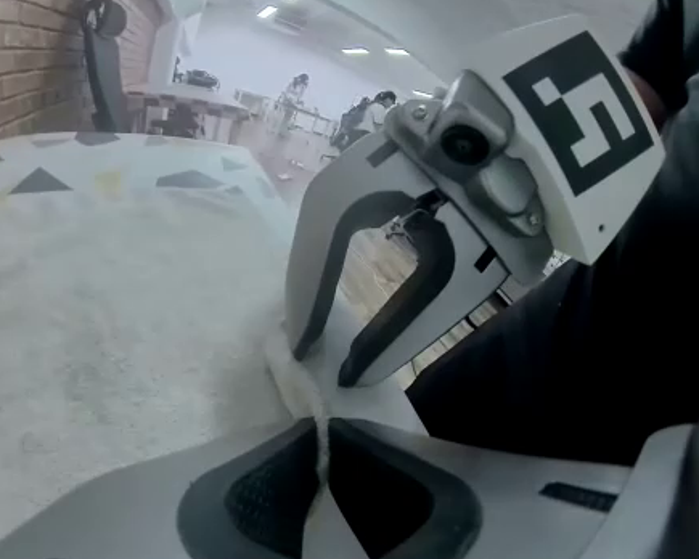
Q1. Find the depth of the spot at pixel (442, 317). Round it. Use a full sentence.
A1. The camera is separated from the spot at pixel (442, 317) by 12 cm.

Q2. Find the depth of the spot at pixel (380, 447). Round it. Use a full sentence.
A2. The camera is separated from the spot at pixel (380, 447) by 6 cm.

Q3. Find the depth of the spot at pixel (228, 198). Round it. Use a full sentence.
A3. The camera is separated from the spot at pixel (228, 198) by 25 cm.

Q4. Find the depth of the spot at pixel (415, 339). Round it. Use a full sentence.
A4. The camera is separated from the spot at pixel (415, 339) by 12 cm.

